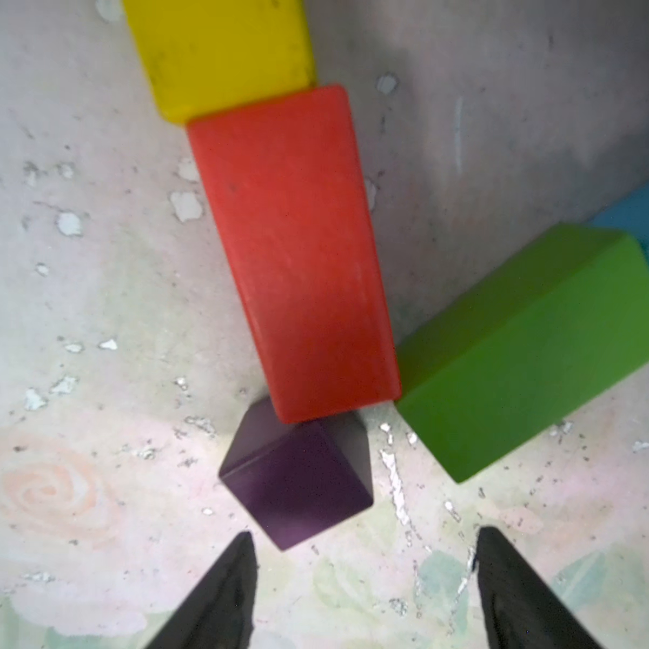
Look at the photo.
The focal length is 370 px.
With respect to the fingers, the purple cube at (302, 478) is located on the left.
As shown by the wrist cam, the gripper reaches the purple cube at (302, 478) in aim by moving up.
